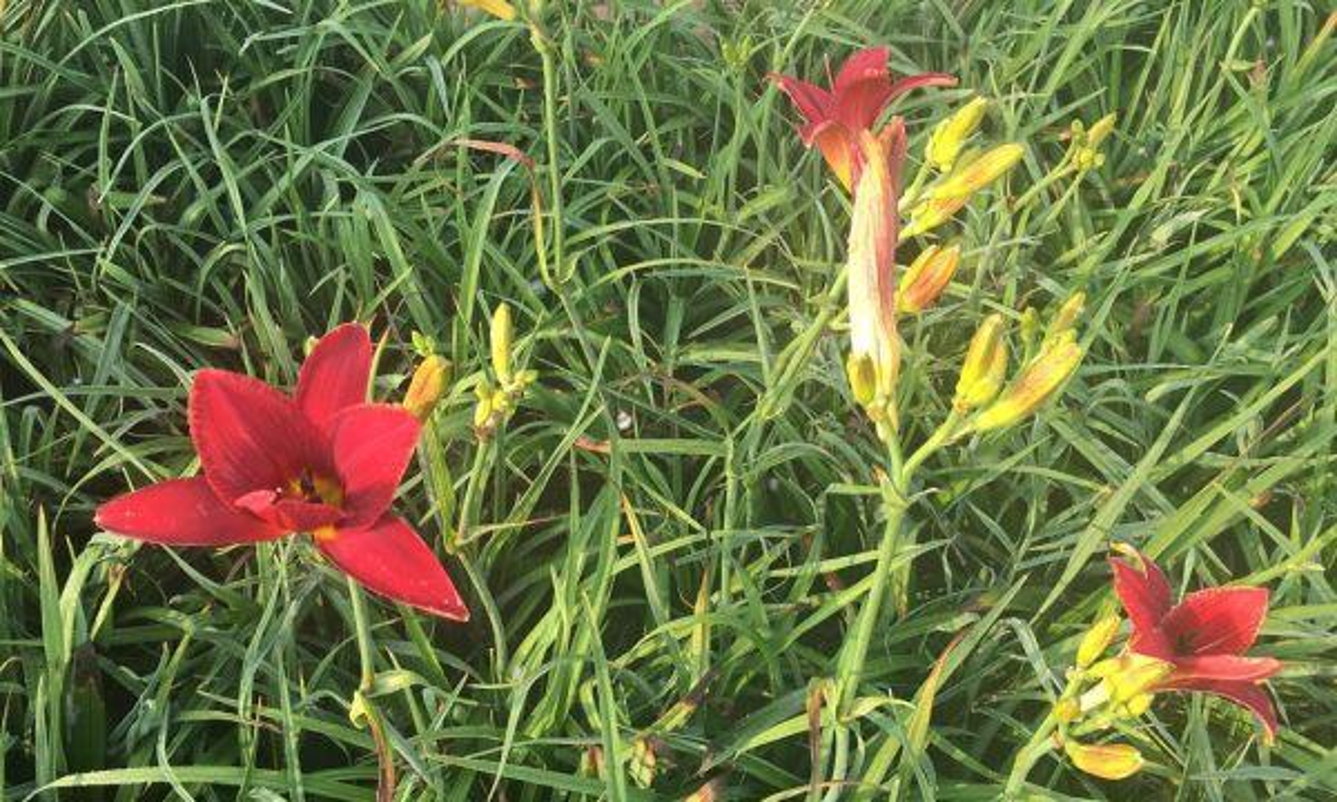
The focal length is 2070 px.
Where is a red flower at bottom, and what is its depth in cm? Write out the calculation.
Pixel: (297, 475)
Endpoints: (194, 444), (444, 569)
Span in the image = √((444 − 194)² + (569 − 444)²) = 280 px
Real span ≈ 9.5 cm
Depth = focal length × real span ÷ span in the image = 2070 × 9.5 ÷ 280 = 70.2 cm
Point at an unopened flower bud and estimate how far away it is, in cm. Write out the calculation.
Pixel: (1032, 386)
Endpoints: (979, 431), (1079, 346)
Span in the image = √((1079 − 979)² + (431 − 346)²) = 131 px
Real span ≈ 4.5 cm
Depth = focal length × real span ÷ span in the image = 2070 × 4.5 ÷ 131 = 71.1 cm
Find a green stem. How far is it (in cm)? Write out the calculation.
Pixel: (551, 154)
Endpoints: (535, 23), (560, 286)
Span in the image = √((560 − 535)² + (286 − 23)²) = 264 px
Real span ≈ 11.0 cm
Depth = focal length × real span ÷ span in the image = 2070 × 11.0 ÷ 264 = 86.2 cm
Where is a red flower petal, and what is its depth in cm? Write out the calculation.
Pixel: (181, 515)
Endpoints: (99, 509), (281, 533)
Span in the image = √((281 − 99)² + (533 − 509)²) = 184 px
Real span ≈ 6.1 cm
Depth = focal length × real span ÷ span in the image = 2070 × 6.1 ÷ 184 = 68.6 cm
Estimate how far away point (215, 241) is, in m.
1.103
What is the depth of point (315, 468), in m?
0.735
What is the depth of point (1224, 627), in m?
0.725
